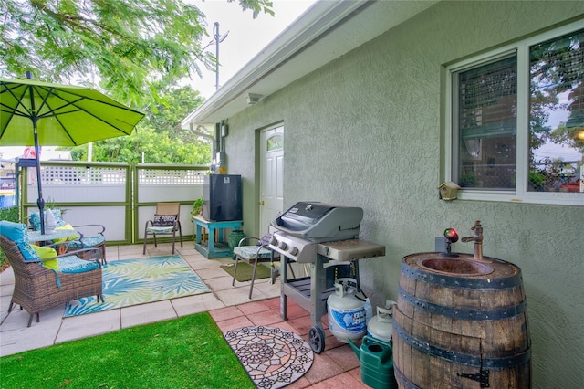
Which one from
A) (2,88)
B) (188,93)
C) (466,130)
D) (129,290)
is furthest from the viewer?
(188,93)

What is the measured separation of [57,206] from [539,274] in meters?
7.38

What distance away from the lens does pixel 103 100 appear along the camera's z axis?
3367 millimetres

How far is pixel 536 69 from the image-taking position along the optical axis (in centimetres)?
189

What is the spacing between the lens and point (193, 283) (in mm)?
4215

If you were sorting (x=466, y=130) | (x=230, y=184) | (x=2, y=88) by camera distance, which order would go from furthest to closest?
(x=230, y=184) > (x=2, y=88) > (x=466, y=130)

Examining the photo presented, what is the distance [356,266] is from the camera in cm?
278

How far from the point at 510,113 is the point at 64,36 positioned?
3786 millimetres

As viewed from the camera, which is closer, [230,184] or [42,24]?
[42,24]

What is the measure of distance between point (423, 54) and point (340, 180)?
4.74 ft

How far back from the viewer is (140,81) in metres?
3.57

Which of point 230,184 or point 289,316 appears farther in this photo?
point 230,184

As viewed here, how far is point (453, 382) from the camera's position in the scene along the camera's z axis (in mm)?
1319

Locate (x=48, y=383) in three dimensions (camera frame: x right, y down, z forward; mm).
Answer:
(-1649, 1277, 2111)

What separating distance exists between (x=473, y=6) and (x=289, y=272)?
3594 millimetres

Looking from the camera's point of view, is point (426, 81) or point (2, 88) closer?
point (426, 81)

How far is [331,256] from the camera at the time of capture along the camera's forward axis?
2.41 meters

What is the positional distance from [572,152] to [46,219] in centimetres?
512

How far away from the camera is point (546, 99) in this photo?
1846 millimetres

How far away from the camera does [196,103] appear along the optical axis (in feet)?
57.9

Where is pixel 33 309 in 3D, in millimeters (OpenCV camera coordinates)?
(-2489, 1102, 2996)

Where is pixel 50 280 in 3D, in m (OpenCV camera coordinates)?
(-2.40, 0.86, 3.10)

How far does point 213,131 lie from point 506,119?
707 cm
